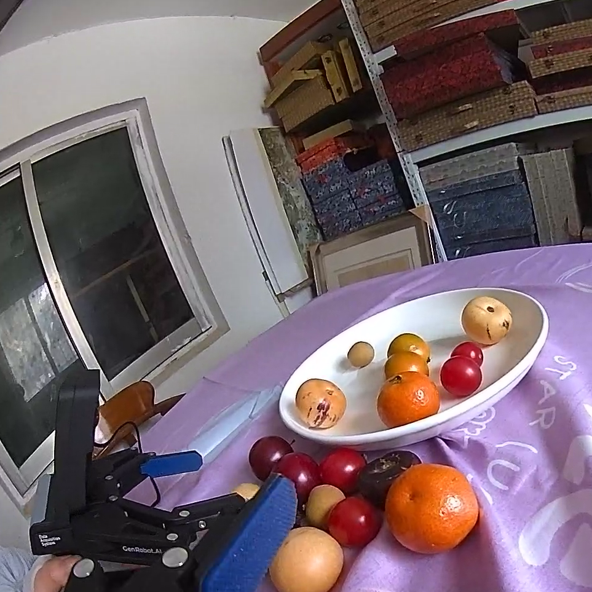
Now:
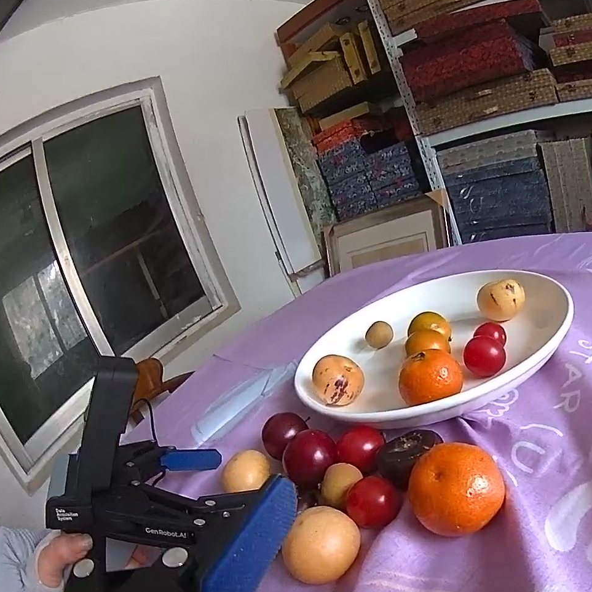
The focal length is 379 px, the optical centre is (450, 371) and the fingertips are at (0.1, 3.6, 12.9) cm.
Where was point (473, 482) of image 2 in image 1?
[446, 502]
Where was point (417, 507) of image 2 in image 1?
[394, 527]
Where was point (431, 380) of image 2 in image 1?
[408, 402]
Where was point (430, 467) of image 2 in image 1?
[404, 488]
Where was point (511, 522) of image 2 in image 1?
[485, 539]
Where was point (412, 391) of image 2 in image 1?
[390, 414]
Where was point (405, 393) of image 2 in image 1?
[384, 416]
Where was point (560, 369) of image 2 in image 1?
[535, 386]
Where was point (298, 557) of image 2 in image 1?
[285, 576]
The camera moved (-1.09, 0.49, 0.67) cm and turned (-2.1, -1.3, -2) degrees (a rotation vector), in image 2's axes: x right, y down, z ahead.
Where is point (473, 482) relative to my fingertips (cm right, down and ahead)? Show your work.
Same point in image 1: (446, 502)
Lens distortion: small
Corrected for the turn = (446, 502) rotated by (2.1, 1.3, 2) degrees = (450, 487)
Parallax in x = 450 - 473 = -23 px
Pixels from centre = 450 - 450 = 0 px
Depth = (focal length × move right - pixels from centre × move ahead) / parallax = (379 × (-1.09) - 0 × 0.67) / (-23) = (-413.11 - 0) / (-23) = -413.11 / (-23) = 18.0 cm
Right of the camera ≈ 1.1 cm
Down from the camera ≈ 5.5 cm
From the fingertips = (right, down, depth) - fingertips = (1.1, 5.5, 18.0) - (0.1, 3.6, 12.9) = (1.0, 1.9, 5.1) cm
Would the fingertips close on that exact spot? no
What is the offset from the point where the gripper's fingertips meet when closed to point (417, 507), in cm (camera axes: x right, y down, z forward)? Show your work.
Same point in image 1: (394, 527)
Lens distortion: too large to triangulate
Estimated depth ≈ 17.5 cm
Right of the camera ≈ -1.6 cm
Down from the camera ≈ 6.6 cm
From the fingertips = (right, down, depth) - fingertips = (-1.6, 6.6, 17.5) - (0.1, 3.6, 12.9) = (-1.7, 3.0, 4.6) cm
Would the fingertips close on that exact spot? no
